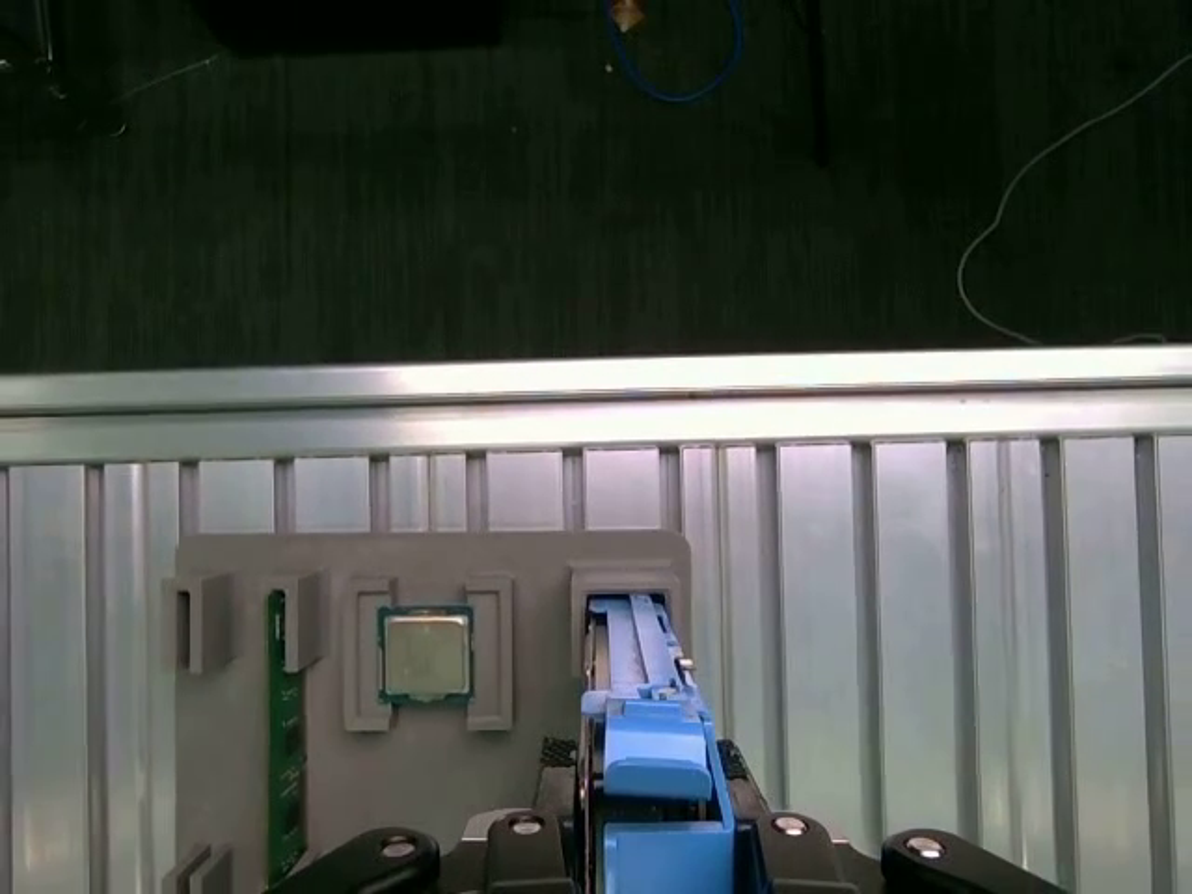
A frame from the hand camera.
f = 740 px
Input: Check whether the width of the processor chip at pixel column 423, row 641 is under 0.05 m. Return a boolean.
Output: True
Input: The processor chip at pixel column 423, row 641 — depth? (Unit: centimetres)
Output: 27.9 cm
